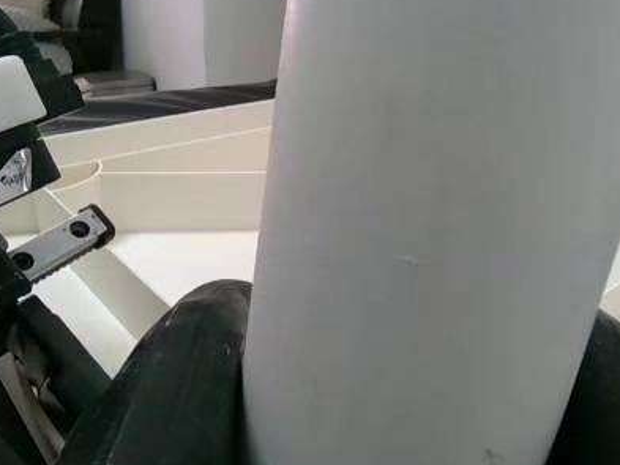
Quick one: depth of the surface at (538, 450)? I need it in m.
0.062
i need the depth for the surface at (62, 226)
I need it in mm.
197
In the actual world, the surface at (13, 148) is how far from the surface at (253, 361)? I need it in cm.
9.4
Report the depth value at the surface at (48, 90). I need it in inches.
5.6
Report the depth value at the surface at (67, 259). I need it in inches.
7.6
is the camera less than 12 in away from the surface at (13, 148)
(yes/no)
yes
